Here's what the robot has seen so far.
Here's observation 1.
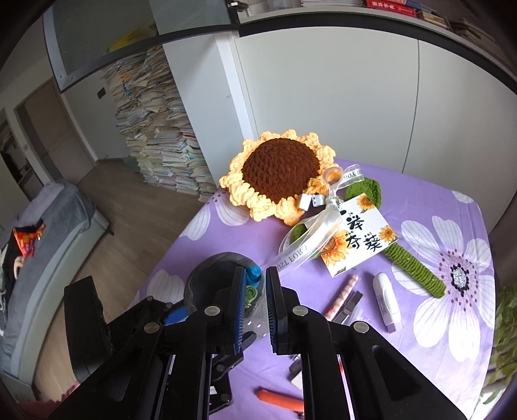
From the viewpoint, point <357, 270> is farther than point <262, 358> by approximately 4.7 centimeters.
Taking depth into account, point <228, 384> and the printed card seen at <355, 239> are 21.9 centimeters apart.
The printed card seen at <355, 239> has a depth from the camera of 23.7 centimeters.
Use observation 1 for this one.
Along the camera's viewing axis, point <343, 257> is 22.9 centimeters out.
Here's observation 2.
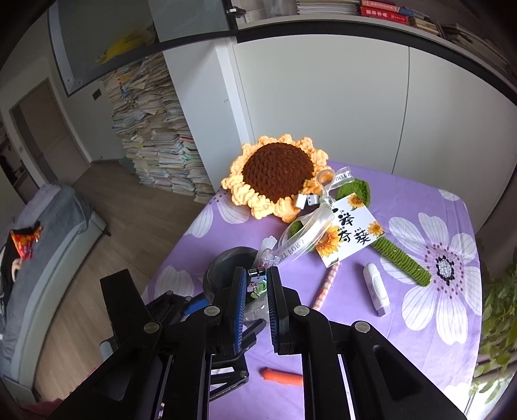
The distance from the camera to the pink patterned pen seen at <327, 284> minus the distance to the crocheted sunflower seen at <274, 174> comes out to -7.4 centimeters.
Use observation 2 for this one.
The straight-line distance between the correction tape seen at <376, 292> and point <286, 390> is 16.7 centimeters.
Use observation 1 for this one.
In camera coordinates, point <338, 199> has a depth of 26.5 centimeters.
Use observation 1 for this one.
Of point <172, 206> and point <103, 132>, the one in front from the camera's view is point <172, 206>.
